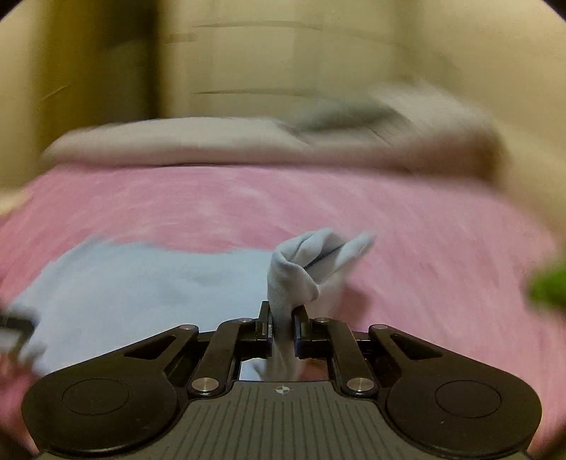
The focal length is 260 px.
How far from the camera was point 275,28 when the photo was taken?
166.8 centimetres

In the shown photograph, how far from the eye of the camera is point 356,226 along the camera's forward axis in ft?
1.711

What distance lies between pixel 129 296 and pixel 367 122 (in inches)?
34.72

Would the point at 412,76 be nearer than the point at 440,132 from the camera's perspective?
No

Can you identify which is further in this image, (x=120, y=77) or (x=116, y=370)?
(x=120, y=77)

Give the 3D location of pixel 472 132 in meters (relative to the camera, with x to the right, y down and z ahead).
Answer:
(0.732, -0.431, 0.742)

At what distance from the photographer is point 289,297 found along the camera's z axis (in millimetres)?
113

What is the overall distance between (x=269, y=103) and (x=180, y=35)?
104.5cm

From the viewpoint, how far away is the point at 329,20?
1637 mm

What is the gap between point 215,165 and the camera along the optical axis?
0.827 metres

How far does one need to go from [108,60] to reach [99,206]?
2.780 m

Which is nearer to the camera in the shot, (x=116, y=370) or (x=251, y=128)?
(x=116, y=370)

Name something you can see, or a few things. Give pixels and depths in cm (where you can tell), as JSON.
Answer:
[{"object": "light blue garment", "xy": [297, 272]}, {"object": "pink bed cover", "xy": [425, 230], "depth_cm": 51.9}]

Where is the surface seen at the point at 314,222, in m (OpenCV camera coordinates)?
(0.069, -0.048, 0.532)

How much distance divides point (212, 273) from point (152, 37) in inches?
127.10

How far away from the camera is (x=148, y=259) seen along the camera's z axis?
346mm

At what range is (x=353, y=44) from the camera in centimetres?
174.9

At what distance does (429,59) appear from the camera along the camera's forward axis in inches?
58.32
